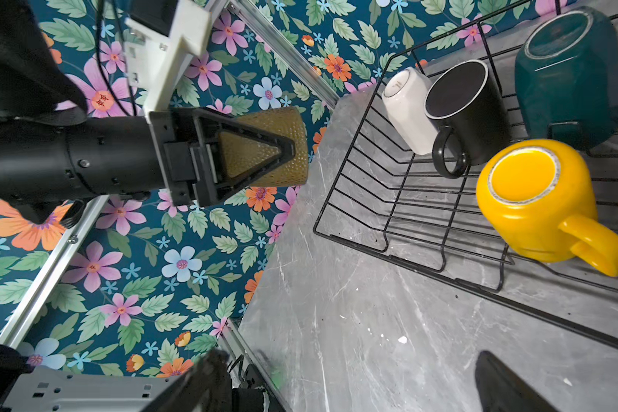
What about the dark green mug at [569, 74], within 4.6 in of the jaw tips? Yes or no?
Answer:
No.
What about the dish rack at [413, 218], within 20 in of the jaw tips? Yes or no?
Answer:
Yes.
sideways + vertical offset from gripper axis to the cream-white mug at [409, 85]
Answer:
3.6 in right and 3.3 in up.
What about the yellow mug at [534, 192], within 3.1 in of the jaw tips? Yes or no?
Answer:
No.
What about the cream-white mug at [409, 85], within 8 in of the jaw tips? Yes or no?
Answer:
No.
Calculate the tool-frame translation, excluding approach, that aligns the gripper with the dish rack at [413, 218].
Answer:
4.6 in right and 4.1 in down.
